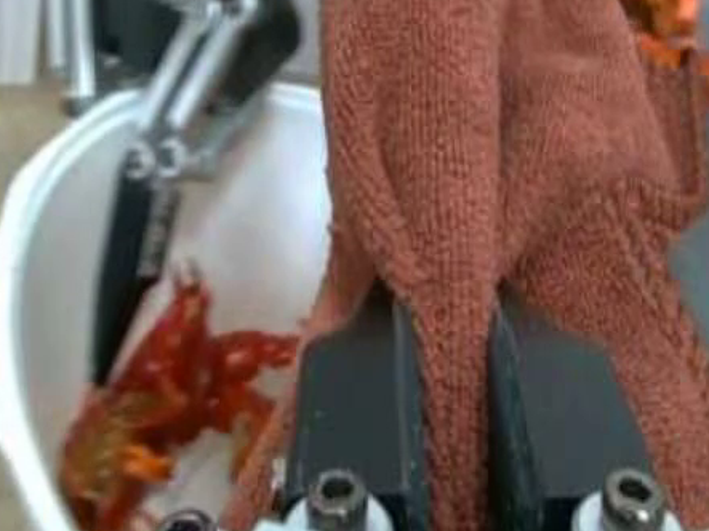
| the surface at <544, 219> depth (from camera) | 14 cm |
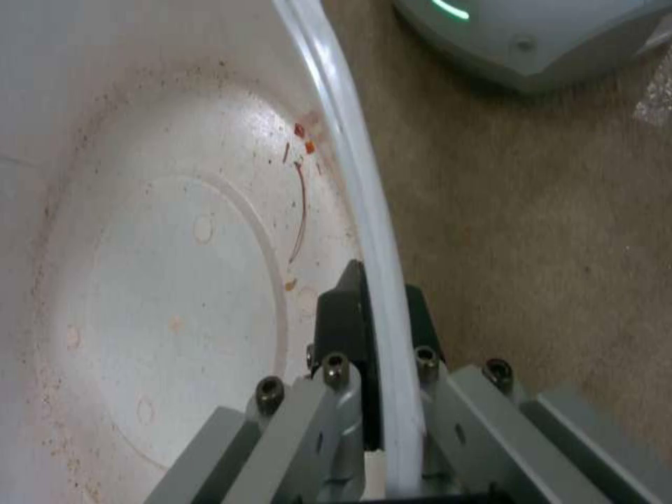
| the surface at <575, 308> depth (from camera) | 62 cm |
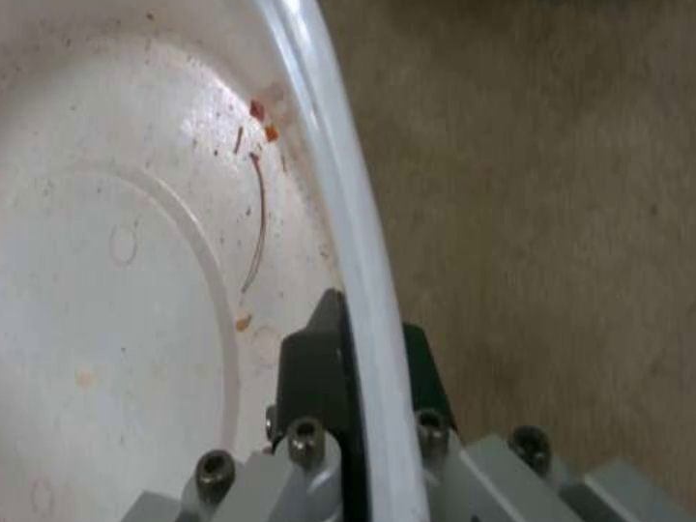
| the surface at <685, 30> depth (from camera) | 61 cm |
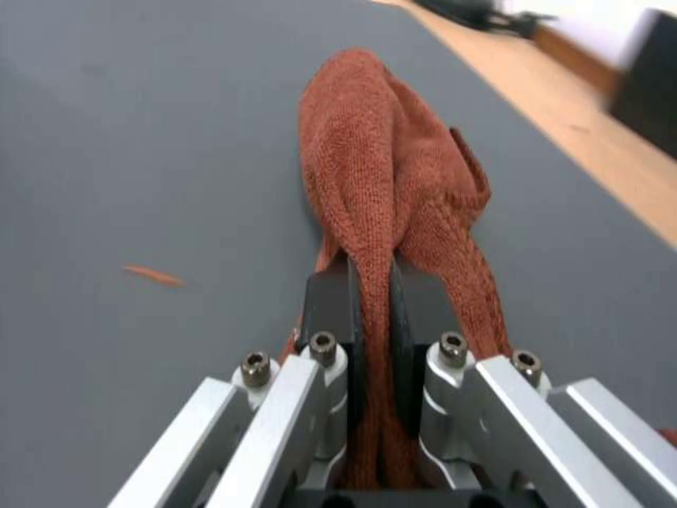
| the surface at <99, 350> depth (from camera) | 11 cm |
